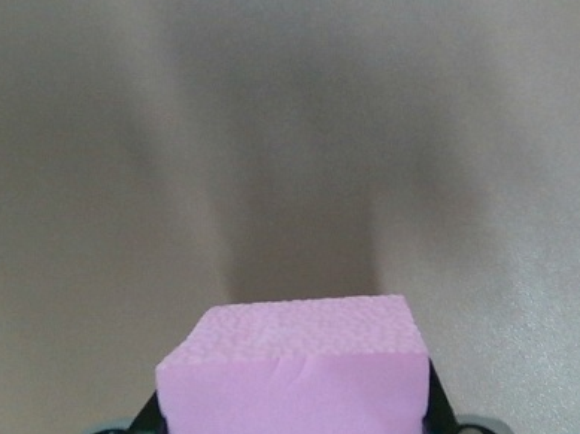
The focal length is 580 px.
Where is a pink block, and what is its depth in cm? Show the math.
Location: (291, 398)
Edge pixels: (163, 410), (425, 410)
Size in pixels = 425 - 163 = 262 px
True size ~ 5.7 cm
Depth = focal length * true size / size in pixels = 580 * 5.7 / 262 = 12.6 cm
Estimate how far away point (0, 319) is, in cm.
27.2
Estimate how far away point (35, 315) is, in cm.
27.0
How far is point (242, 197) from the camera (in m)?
0.254
